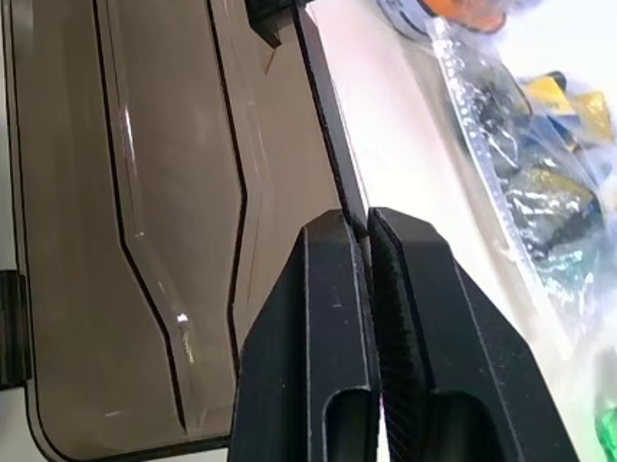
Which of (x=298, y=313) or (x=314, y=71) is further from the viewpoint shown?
(x=314, y=71)

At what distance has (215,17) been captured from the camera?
121 mm

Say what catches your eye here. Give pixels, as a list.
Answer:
- lid (154, 180)

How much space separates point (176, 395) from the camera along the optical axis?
12.2 cm

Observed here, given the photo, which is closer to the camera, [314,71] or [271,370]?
[271,370]

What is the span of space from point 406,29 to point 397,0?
0.028 m

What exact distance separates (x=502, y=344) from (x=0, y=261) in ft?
0.431

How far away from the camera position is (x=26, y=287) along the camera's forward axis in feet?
0.475

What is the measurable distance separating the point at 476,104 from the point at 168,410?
404mm

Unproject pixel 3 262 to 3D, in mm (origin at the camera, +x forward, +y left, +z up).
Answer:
(147, 81, -9)

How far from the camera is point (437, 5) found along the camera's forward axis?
455 mm

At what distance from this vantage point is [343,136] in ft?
0.341

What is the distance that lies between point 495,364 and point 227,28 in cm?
8.9

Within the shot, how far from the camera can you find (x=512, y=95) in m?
0.506

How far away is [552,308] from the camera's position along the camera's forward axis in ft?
1.469

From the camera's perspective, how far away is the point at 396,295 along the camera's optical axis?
74 millimetres

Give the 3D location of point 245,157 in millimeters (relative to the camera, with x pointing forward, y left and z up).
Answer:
(116, 13, 15)
